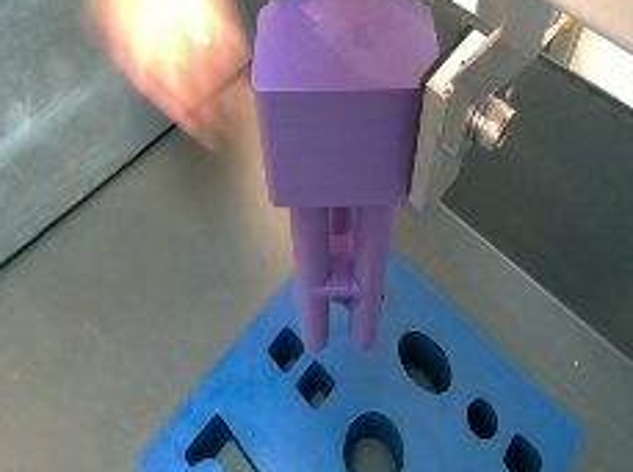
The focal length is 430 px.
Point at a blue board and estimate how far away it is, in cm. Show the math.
Position in the image: (272, 456)
Endpoints: (183, 408), (556, 408)
Span in the image = 556 - 183 = 373 px
Actual span ~ 27.6 cm
Distance from the camera = focal length * actual span / span in the image = 430 * 27.6 / 373 = 31.8 cm
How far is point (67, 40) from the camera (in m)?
0.44
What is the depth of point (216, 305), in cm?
41.5
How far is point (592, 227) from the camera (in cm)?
36.3
